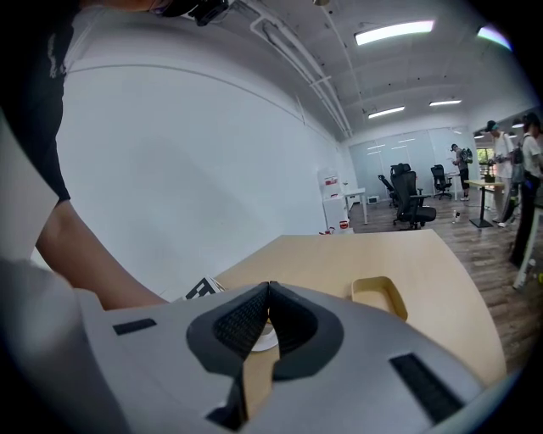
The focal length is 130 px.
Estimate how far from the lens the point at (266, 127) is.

~101 centimetres

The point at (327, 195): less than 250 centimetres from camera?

yep

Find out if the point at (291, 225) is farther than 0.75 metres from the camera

yep

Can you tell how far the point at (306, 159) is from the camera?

~155 centimetres

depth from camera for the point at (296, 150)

~138 centimetres

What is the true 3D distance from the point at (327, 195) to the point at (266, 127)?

~124 centimetres

